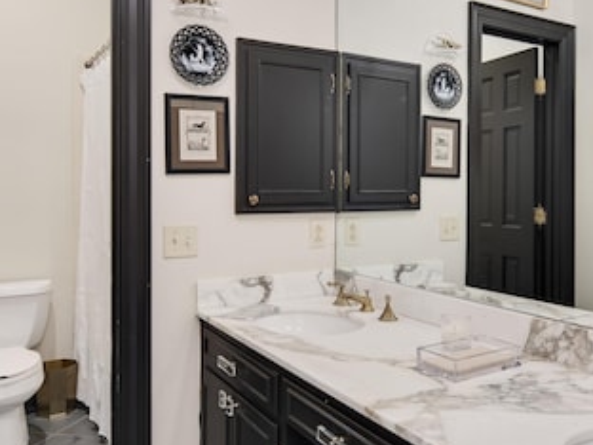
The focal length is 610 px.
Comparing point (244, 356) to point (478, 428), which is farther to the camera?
point (244, 356)

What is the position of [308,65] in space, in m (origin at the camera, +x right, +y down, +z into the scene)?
(0.06, -0.66, 2.52)

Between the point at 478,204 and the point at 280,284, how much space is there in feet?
3.12

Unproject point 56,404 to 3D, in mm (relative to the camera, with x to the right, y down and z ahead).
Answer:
(-1275, 971, 3592)

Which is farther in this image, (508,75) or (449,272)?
(449,272)

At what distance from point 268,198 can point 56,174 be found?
177 centimetres

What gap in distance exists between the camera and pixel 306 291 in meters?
2.59

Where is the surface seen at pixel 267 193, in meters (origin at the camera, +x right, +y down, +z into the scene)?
(-0.11, -0.12, 2.49)

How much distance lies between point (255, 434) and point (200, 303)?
0.61 m

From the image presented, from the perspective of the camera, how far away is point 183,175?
2.35m

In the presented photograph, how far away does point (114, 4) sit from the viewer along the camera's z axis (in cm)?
222

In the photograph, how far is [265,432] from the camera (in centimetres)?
189

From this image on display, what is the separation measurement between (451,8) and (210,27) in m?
0.92

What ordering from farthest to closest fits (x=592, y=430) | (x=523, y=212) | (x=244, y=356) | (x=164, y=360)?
(x=164, y=360) → (x=244, y=356) → (x=523, y=212) → (x=592, y=430)

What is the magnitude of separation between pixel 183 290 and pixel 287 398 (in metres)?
0.79

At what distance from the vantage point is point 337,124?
2611mm

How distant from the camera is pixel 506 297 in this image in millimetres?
1793

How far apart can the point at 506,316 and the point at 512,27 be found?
86 centimetres

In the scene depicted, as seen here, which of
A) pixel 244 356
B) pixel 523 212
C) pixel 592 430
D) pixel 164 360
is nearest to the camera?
pixel 592 430

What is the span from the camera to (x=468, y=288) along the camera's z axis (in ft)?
6.45

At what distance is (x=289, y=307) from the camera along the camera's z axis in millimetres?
2426

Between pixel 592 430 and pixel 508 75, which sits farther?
pixel 508 75

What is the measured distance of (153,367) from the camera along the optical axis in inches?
93.3
